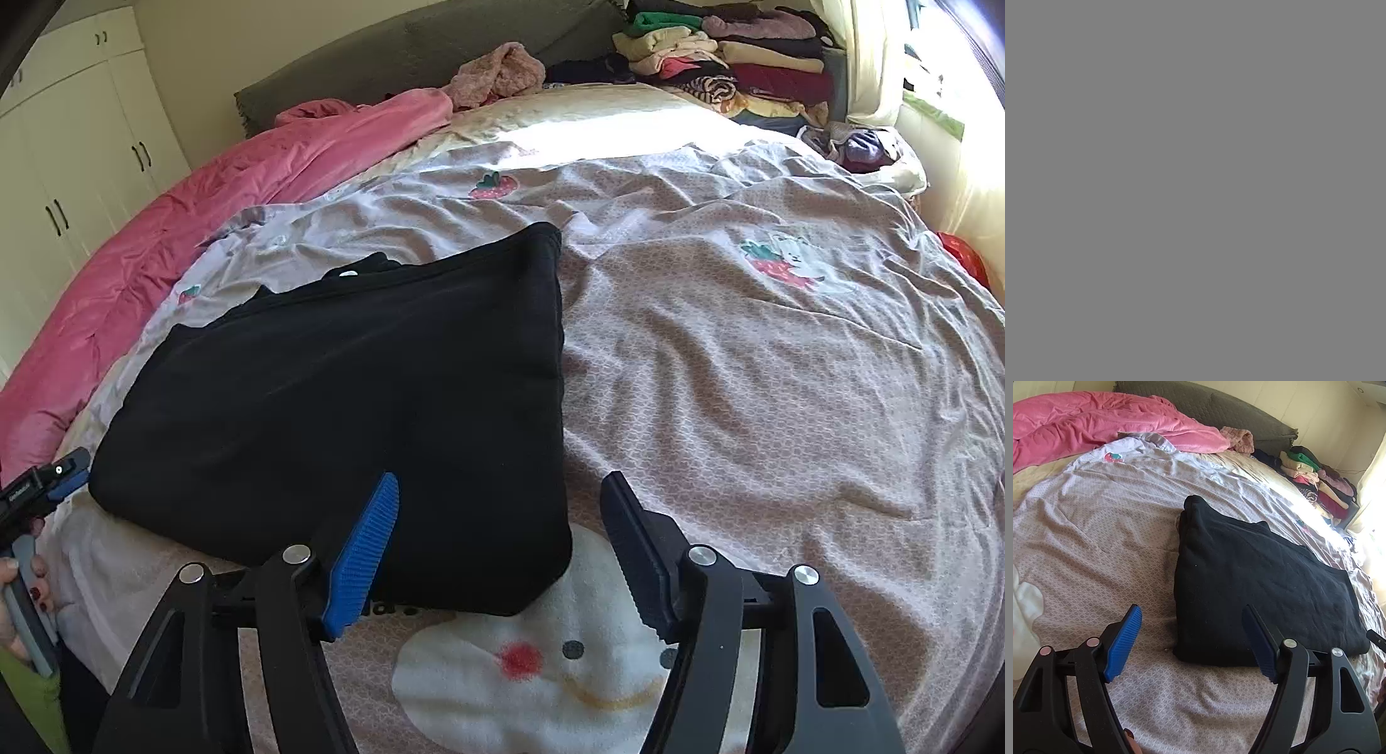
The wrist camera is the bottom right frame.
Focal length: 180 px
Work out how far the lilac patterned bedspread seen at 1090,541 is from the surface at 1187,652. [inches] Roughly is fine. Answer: 6 in
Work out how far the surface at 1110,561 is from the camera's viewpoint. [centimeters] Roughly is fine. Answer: 16 cm
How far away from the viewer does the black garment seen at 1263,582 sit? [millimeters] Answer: 189 mm
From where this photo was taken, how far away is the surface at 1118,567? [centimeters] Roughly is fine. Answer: 16 cm
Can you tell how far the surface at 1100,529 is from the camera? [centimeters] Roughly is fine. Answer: 19 cm
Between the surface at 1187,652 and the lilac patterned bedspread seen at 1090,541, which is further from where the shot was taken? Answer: The lilac patterned bedspread seen at 1090,541
